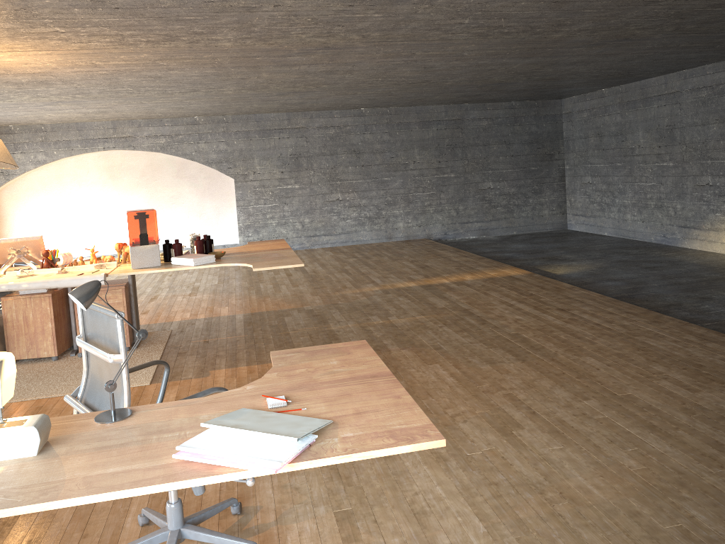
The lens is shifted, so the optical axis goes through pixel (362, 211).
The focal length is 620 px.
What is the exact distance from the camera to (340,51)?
5.84 metres

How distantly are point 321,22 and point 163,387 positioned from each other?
302cm

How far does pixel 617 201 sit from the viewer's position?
10855 mm

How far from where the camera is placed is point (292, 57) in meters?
5.99

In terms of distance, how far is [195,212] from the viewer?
11.4 m

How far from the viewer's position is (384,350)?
482cm

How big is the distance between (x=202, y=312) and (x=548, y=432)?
14.4 ft

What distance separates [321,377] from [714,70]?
27.7ft

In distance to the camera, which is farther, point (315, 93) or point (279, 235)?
point (279, 235)

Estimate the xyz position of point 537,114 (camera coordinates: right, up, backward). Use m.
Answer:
(3.45, 1.91, -12.31)

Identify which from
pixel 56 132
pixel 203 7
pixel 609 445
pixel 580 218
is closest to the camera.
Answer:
pixel 609 445

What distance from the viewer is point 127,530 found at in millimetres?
2560

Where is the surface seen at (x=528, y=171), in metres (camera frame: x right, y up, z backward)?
(3.28, 0.78, -12.34)

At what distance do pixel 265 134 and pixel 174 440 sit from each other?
9.91 meters

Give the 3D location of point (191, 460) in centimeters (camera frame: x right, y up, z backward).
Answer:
(-41, -59, -149)

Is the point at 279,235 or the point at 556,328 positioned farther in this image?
the point at 279,235

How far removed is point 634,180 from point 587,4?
6446mm

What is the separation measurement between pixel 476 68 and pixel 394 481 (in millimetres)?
5642

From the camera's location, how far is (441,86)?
905cm

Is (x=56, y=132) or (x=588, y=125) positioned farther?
(x=588, y=125)

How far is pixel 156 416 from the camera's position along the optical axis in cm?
182

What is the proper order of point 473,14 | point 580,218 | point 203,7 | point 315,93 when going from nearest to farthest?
point 203,7, point 473,14, point 315,93, point 580,218

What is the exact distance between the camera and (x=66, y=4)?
148 inches
